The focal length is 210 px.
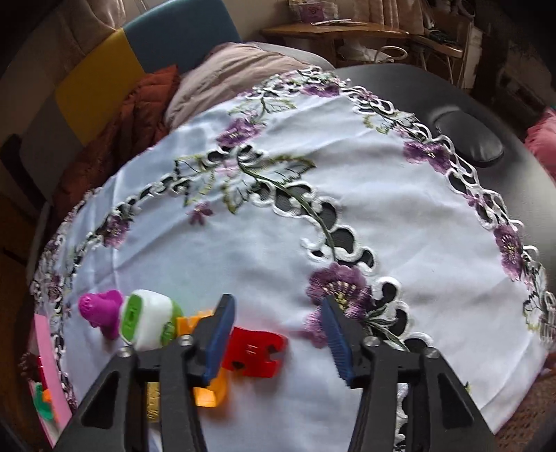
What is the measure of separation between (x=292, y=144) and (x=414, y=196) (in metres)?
0.136

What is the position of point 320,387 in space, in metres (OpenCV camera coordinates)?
(0.029, 0.095, 0.115)

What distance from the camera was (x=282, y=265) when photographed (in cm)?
16.1

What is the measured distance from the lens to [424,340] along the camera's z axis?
0.361ft

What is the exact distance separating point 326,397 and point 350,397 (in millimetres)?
16

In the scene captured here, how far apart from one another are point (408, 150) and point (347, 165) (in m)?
0.078

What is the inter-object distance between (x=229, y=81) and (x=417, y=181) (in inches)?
16.14

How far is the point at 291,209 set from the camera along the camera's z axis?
0.180m

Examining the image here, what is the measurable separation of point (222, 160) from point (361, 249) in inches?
6.99

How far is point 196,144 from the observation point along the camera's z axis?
0.839ft

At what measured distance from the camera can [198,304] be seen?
0.533 feet

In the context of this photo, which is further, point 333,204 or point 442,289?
point 333,204

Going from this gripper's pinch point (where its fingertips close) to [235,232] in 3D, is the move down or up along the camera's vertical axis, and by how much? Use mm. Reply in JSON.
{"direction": "up", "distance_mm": 46}

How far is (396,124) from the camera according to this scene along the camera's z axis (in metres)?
0.200

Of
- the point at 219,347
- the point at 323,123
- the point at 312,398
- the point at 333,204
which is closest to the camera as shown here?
the point at 219,347

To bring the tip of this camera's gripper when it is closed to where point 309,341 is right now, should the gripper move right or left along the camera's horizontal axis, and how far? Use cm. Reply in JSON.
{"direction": "right", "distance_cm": 2.1}

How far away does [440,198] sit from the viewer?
151 mm

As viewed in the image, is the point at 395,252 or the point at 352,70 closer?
the point at 395,252

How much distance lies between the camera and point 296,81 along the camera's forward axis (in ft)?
0.937

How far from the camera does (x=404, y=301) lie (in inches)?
4.95

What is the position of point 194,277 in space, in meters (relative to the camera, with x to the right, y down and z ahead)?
(-0.071, 0.029, 0.174)

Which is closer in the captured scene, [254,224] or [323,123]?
[254,224]

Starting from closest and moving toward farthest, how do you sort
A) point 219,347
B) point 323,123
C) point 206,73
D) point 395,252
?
1. point 219,347
2. point 395,252
3. point 323,123
4. point 206,73

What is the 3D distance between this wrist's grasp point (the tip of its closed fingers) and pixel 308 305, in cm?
2.6

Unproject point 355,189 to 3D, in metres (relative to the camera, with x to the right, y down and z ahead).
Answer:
(0.069, -0.047, 0.174)

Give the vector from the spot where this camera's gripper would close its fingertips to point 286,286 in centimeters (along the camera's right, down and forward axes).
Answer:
(0.6, -0.5, 2.4)

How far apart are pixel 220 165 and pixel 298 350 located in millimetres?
200
